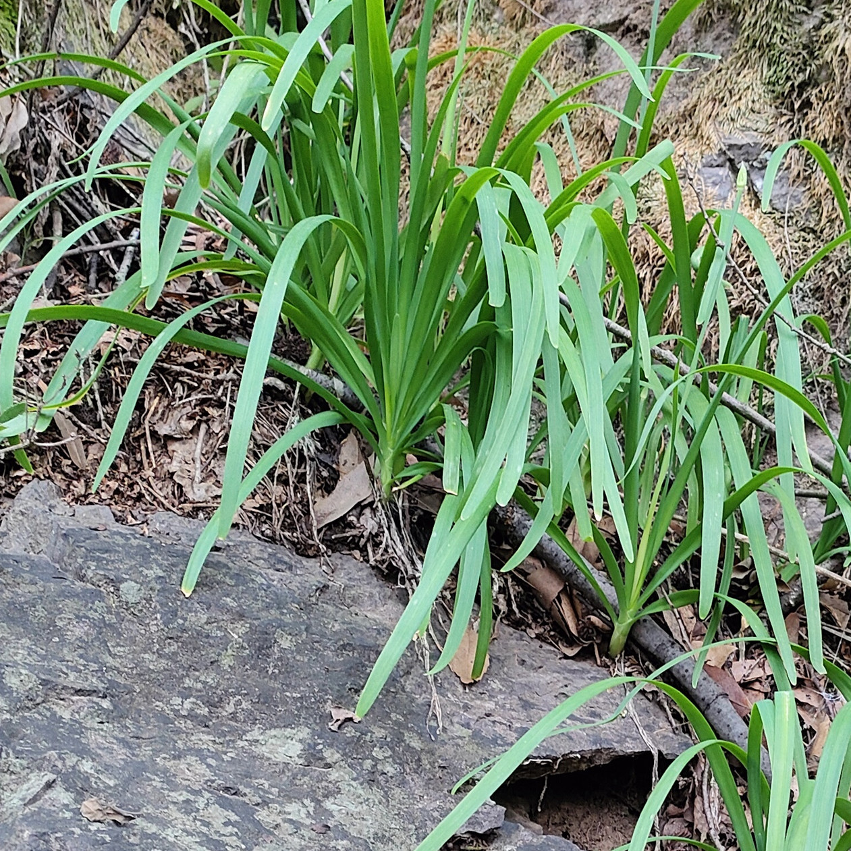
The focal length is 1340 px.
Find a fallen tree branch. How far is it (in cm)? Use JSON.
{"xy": [637, 634], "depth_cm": 92.7}
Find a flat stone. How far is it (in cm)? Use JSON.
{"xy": [220, 726], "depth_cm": 74.6}
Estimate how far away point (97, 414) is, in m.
0.883
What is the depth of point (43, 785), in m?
0.657
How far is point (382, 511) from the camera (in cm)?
89.0
